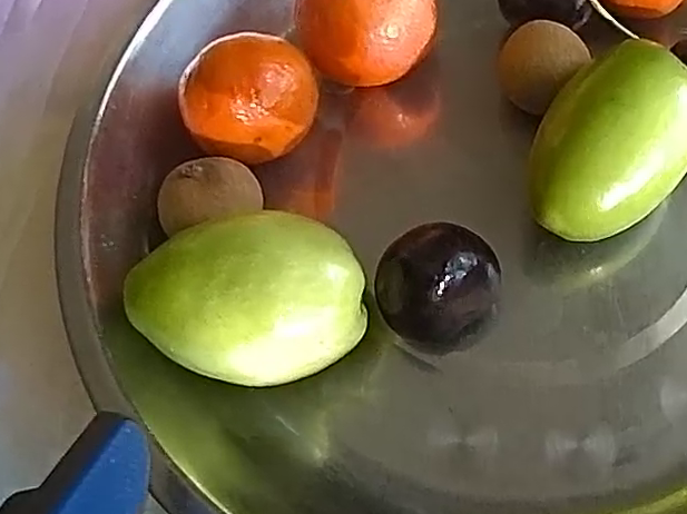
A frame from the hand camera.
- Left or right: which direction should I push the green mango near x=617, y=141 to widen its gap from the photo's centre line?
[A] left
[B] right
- [B] right
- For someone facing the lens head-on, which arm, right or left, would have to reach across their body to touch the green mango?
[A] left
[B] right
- [B] right
